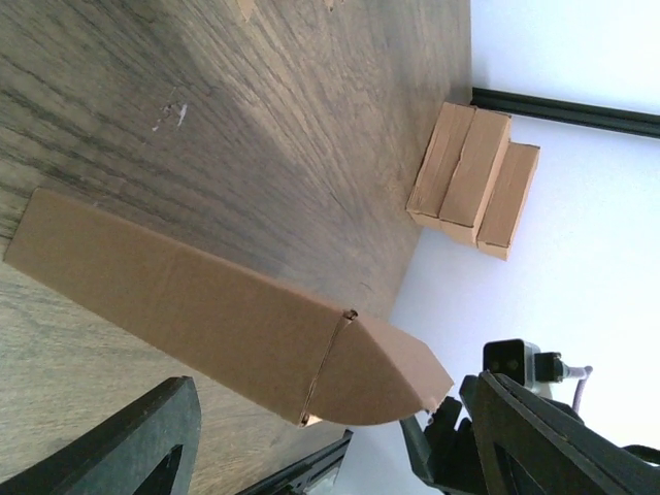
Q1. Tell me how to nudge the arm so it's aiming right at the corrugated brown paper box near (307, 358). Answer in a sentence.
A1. Lining up the fingers on the corrugated brown paper box near (307, 358) means moving them 0.7 cm left and 0.4 cm up.

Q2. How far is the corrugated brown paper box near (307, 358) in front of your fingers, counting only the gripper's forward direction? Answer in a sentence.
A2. Along the gripper's pointing direction, the corrugated brown paper box near (307, 358) lies ahead of the fingertips by 0.9 cm.

